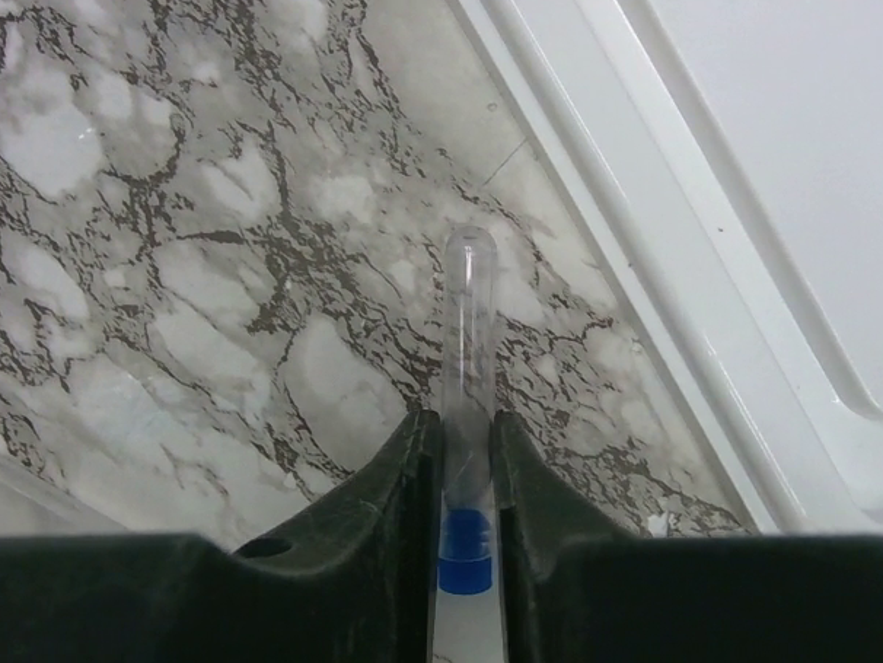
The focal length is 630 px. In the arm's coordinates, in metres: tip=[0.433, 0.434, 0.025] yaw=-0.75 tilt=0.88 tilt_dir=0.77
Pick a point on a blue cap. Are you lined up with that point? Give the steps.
Blue cap: pixel (465, 566)
Where the gripper would land, going straight down: (466, 422)
Gap right in the image: about 0.000 m
Gap up in the image: about -0.033 m
Image right, in the arm's axes = (cos(yaw), sin(yaw)) = (cos(-0.75), sin(-0.75)) = (0.732, -0.682)
Image up, in the arm's axes = (-sin(yaw), cos(yaw)) = (0.682, 0.732)
Move = gap right * image right + gap up * image up = 0.000 * (0.732, -0.682) + (-0.033) * (0.682, 0.732) = (-0.023, -0.024) m
Goal = tip + move = (0.433, 0.434) + (-0.023, -0.024) = (0.410, 0.410) m
Length of the move = sqrt((-0.023)^2 + (-0.024)^2) = 0.033 m
Lined up (within 0.02 m)? 0.033 >= 0.02, so no
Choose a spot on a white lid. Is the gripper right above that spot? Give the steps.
White lid: pixel (860, 281)
Where the gripper would land, going straight down: (466, 422)
Gap right in the image: about 0.091 m
Gap up in the image: about 0.033 m
Image right, in the arm's axes = (cos(yaw), sin(yaw)) = (cos(-0.75), sin(-0.75)) = (0.732, -0.682)
Image up, in the arm's axes = (-sin(yaw), cos(yaw)) = (0.682, 0.732)
Move = gap right * image right + gap up * image up = 0.091 * (0.732, -0.682) + 0.033 * (0.682, 0.732) = (0.089, -0.038) m
Goal = tip + move = (0.433, 0.434) + (0.089, -0.038) = (0.522, 0.396) m
Length of the move = sqrt(0.089^2 + (-0.038)^2) = 0.097 m
Lined up (within 0.02 m)? 0.097 >= 0.02, so no
